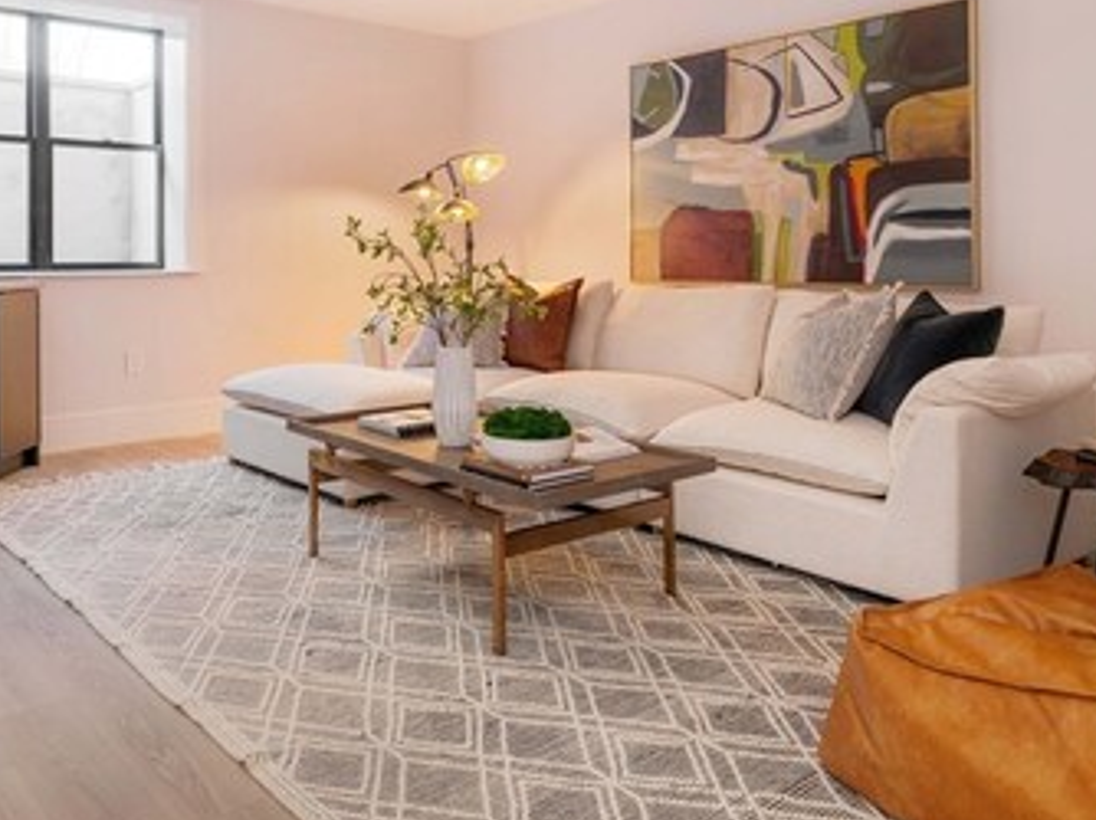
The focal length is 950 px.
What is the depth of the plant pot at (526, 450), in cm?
260.1
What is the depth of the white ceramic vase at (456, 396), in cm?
293.3
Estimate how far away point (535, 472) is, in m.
2.58
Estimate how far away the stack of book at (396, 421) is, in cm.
322.9
